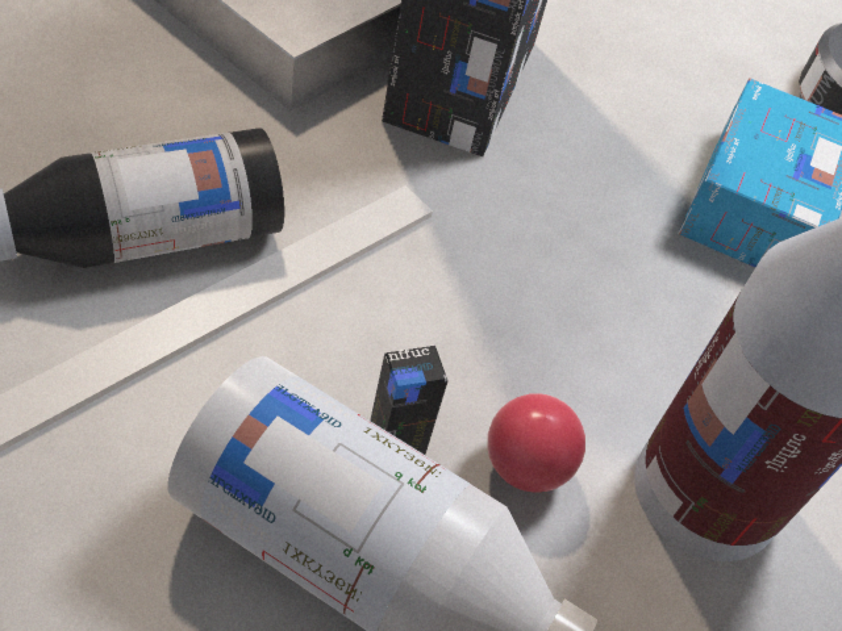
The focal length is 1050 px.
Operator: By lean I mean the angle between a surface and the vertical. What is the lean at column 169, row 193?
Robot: 50 deg
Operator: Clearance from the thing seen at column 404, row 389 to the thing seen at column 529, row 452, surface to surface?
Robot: 2 cm
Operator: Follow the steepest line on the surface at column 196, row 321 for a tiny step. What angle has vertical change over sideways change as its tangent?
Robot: 0 deg
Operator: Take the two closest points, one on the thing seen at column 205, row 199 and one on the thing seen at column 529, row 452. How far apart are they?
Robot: 13 cm
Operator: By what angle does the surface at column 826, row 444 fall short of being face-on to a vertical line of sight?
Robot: 90 deg
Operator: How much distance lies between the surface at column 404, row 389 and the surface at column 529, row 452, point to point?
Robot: 6 cm
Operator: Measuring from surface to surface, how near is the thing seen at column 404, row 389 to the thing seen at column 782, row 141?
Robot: 19 cm
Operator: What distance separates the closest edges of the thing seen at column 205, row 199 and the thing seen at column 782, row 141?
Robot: 20 cm
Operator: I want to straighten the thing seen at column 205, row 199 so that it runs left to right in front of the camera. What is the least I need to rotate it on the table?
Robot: 21 deg
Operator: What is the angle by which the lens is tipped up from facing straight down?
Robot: 39 deg
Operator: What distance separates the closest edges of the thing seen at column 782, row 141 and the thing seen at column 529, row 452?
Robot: 15 cm
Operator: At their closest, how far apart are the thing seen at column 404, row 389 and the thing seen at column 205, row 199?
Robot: 10 cm
